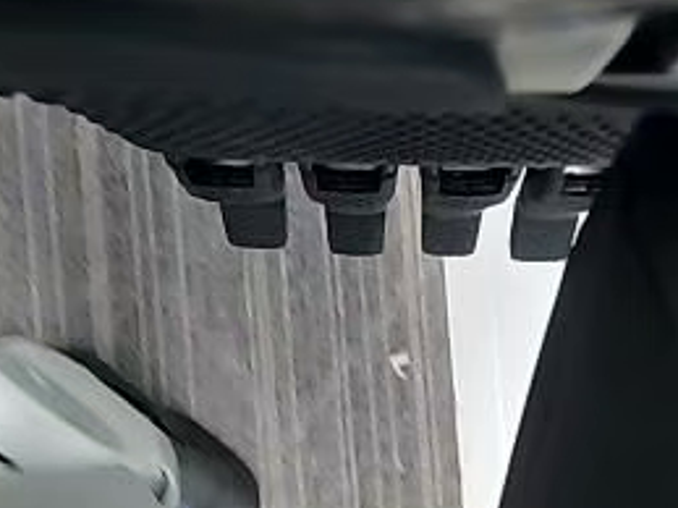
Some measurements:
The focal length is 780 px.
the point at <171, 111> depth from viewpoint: 0.075 metres
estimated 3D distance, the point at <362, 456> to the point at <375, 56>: 0.598 metres
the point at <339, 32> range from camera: 0.058 metres
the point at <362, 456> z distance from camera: 0.629 metres
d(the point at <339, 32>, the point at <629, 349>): 0.030 metres
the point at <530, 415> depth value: 0.064 metres
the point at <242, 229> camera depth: 0.135 metres
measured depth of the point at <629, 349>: 0.050 metres
